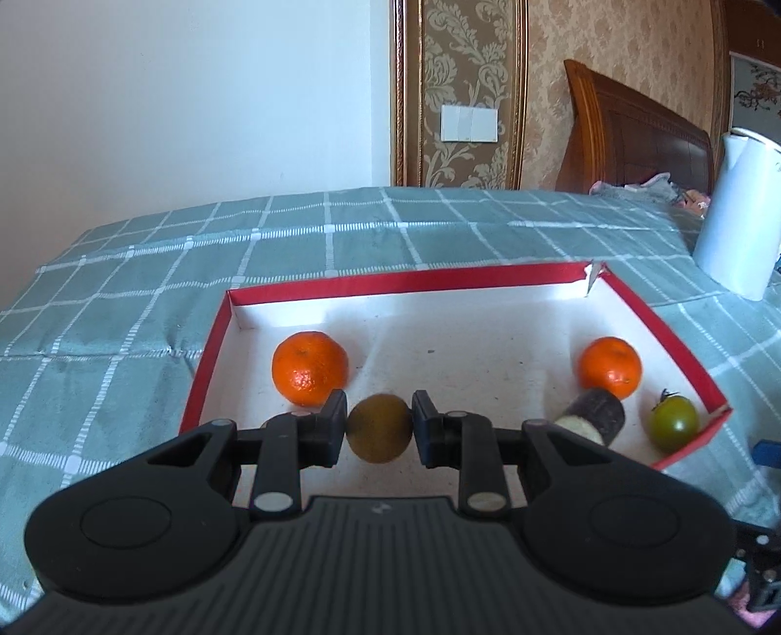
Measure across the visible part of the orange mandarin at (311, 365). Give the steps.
Actual span ≈ 4.3 cm
Edges: (279, 392), (338, 344)
Span in pixels = √((338 - 279)² + (392 - 344)²) = 76 px
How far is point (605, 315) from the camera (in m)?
0.279
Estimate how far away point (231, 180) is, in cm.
72.3
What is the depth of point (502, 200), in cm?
55.0
